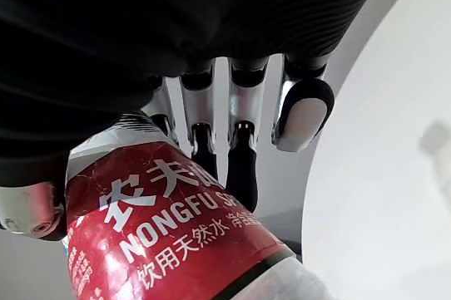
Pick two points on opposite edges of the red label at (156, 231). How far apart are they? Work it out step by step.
Actual span: about 5.9 cm
Edges: (76, 297), (216, 183)
Span in the image = sqrt((216 - 76)^2 + (297 - 183)^2) = 181 px
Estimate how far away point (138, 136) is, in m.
0.09
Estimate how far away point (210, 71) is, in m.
0.13
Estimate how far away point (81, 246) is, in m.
0.08
